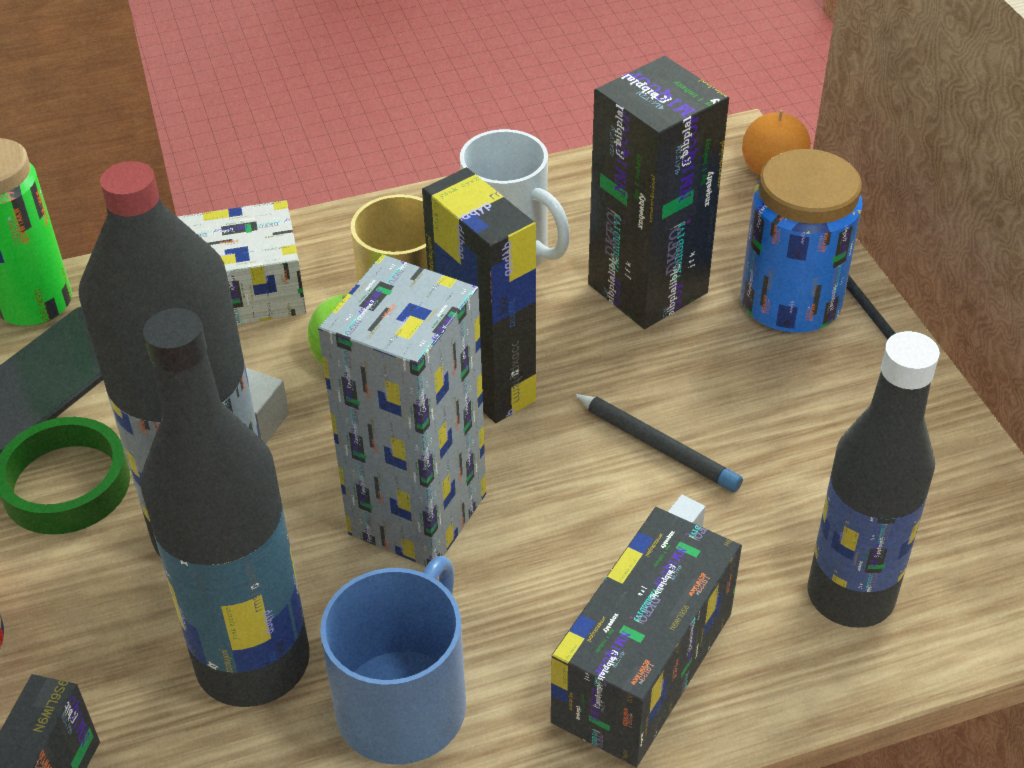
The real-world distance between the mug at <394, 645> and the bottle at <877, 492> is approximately thirty-three centimetres.
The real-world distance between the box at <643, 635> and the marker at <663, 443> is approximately twenty-three centimetres.
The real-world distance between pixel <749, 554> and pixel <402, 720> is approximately twenty-nine centimetres.
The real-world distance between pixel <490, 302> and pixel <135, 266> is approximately twenty-seven centimetres.
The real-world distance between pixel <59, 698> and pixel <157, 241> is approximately twenty-eight centimetres.
